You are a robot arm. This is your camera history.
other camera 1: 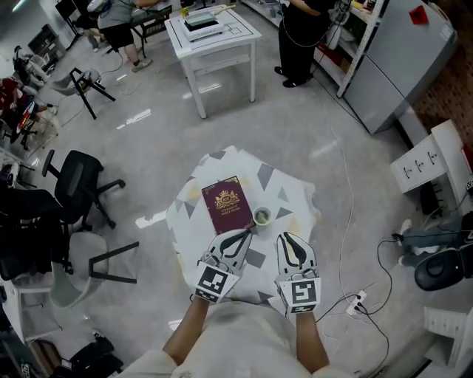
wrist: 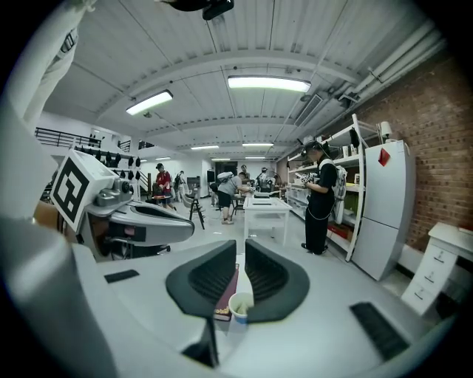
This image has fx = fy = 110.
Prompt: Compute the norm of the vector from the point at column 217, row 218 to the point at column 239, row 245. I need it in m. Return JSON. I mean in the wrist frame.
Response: {"estimate_m": 1.44}

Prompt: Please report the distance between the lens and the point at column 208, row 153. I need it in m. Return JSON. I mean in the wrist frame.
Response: {"estimate_m": 4.59}

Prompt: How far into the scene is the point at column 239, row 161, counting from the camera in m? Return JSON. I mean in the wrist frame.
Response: {"estimate_m": 4.64}

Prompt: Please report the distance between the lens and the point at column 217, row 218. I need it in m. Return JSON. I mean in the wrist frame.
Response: {"estimate_m": 3.08}

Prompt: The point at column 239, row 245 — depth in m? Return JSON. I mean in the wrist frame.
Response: {"estimate_m": 1.79}

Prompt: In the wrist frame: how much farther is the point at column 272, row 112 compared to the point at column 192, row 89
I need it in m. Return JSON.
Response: {"estimate_m": 0.88}

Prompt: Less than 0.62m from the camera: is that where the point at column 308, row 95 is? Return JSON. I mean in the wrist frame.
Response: {"estimate": false}

